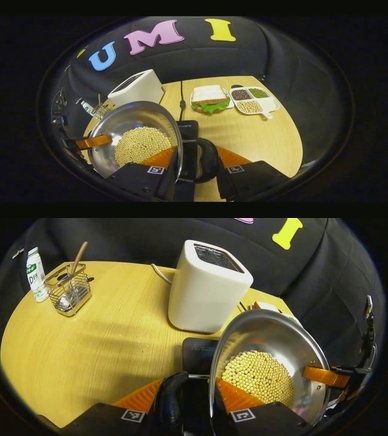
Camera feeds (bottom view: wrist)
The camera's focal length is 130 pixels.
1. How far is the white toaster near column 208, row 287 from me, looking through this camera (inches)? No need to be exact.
Approximately 8 in
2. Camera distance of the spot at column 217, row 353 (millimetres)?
Approximately 126 mm
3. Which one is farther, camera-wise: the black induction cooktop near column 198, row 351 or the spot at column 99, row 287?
The spot at column 99, row 287
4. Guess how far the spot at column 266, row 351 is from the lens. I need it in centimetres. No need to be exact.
Approximately 23 cm
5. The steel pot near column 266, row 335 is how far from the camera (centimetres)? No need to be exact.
Approximately 22 cm
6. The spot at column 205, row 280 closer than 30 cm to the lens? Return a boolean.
True
